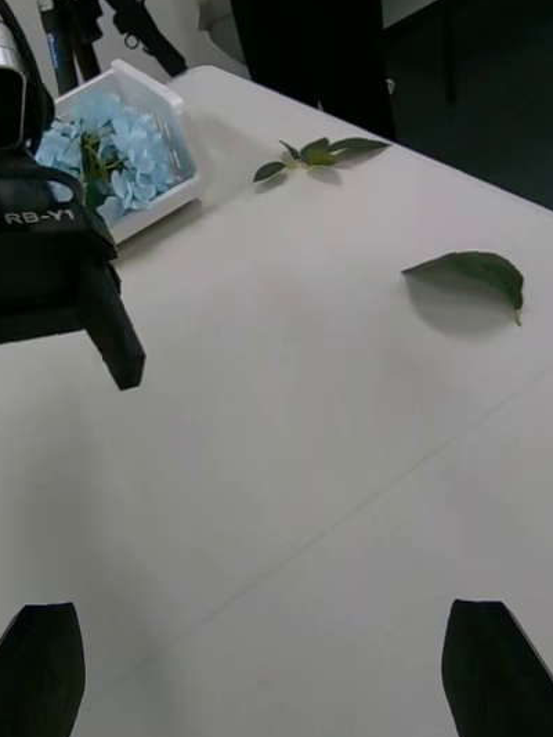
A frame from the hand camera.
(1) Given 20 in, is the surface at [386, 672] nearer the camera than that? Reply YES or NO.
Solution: YES
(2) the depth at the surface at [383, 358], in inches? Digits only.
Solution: 17.1
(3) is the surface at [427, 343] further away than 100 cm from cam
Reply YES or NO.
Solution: NO
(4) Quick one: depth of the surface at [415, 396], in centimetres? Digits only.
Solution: 40.5
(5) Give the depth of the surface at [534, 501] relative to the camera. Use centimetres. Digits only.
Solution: 33.6
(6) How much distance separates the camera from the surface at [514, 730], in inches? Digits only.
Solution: 3.3
